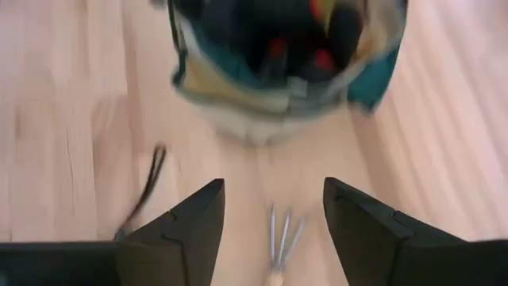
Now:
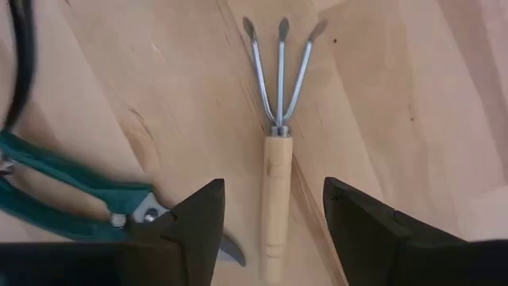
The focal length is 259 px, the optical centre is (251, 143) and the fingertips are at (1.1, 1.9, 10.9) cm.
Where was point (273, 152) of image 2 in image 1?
[270, 283]
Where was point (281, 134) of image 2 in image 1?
[278, 269]
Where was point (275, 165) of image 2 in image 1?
out of view
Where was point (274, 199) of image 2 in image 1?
out of view
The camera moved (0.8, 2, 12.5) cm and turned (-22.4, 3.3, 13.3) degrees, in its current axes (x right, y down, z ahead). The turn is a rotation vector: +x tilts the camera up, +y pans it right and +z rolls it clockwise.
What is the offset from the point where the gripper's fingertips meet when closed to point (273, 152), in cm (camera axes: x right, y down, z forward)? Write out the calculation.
Same point in image 1: (270, 283)
Lens distortion: small, but the point shifts too little to triangulate reliably
Estimated depth ≈ 15.7 cm
Right of the camera = (x - centre x) × depth / focal length = (273 - 251) × 15.7 / 259 = 1.3 cm
Down from the camera = (y - centre y) × depth / focal length = (152 - 143) × 15.7 / 259 = 0.5 cm
Offset = (right, down, depth) - fingertips = (1.3, 0.5, 15.7) - (1.1, 1.9, 10.9) = (0.2, -1.4, 4.8) cm
Is that point where the fingertips would close? no
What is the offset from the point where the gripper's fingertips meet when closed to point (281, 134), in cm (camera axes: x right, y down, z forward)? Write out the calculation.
Same point in image 1: (278, 269)
Lens distortion: small, but the point shifts too little to triangulate reliably
Estimated depth ≈ 15.8 cm
Right of the camera = (x - centre x) × depth / focal length = (281 - 251) × 15.8 / 259 = 1.8 cm
Down from the camera = (y - centre y) × depth / focal length = (134 - 143) × 15.8 / 259 = -0.5 cm
Offset = (right, down, depth) - fingertips = (1.8, -0.5, 15.8) - (1.1, 1.9, 10.9) = (0.7, -2.4, 4.9) cm
Is that point where the fingertips would close? no
